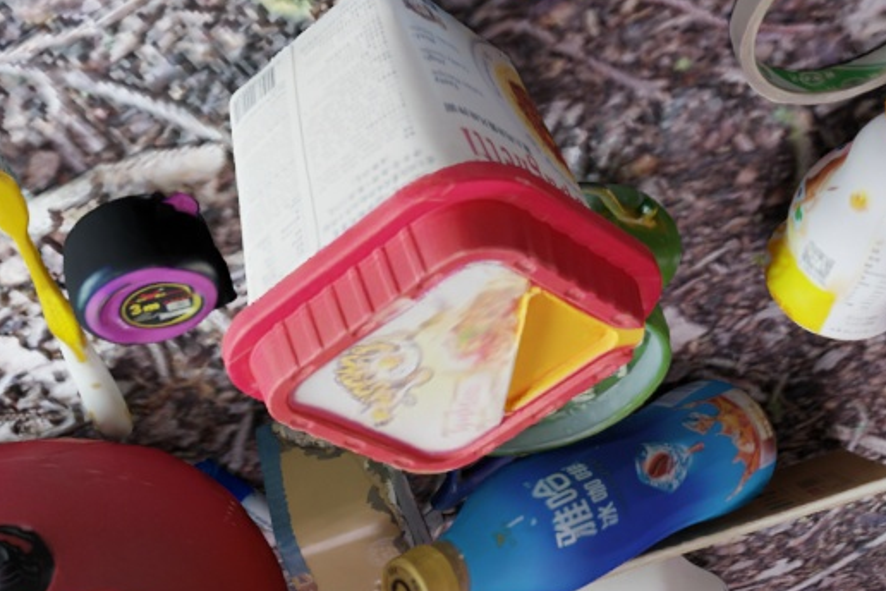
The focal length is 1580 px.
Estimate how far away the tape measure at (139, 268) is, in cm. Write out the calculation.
Opposite edges: (63, 273), (230, 273)
Actual span ≈ 6.1 cm
Span in pixels = 230 - 63 = 167 px
Distance = focal length · actual span / span in pixels = 1580 · 6.1 / 167 = 57.7 cm
